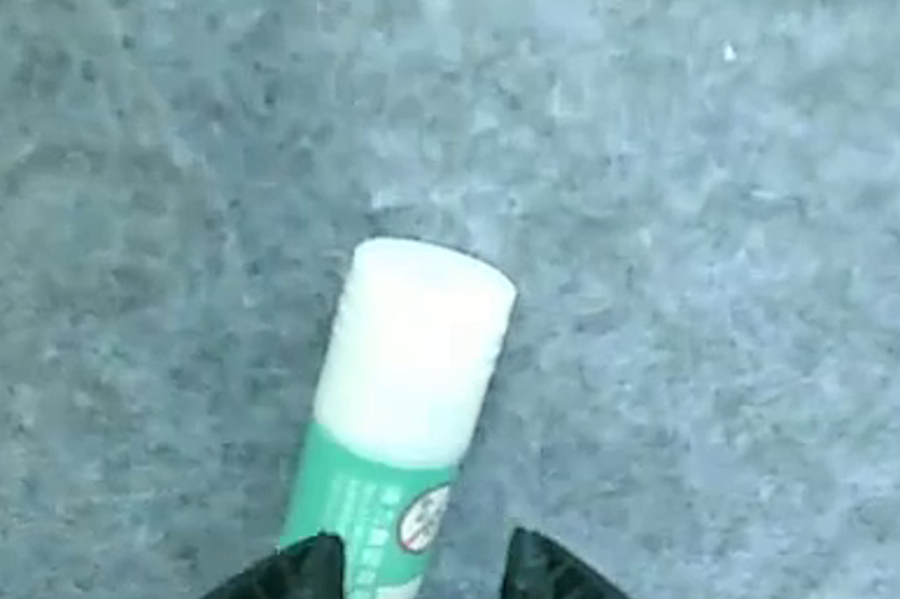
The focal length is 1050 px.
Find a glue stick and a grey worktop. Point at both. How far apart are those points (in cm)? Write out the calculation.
Glue stick: pixel (388, 488), depth ≈ 12.8 cm
Grey worktop: pixel (856, 161), depth ≈ 12.7 cm
Difference in the image plane ≈ 6.9 cm
Depth difference = 12.8 − 12.7 = 0.1 cm
Distance = √(difference in the image plane² + depth difference²) = √(6.9² + 0.1²) = 6.9 cm
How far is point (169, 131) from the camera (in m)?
0.128
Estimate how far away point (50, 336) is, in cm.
13.8
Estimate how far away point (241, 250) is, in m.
0.133
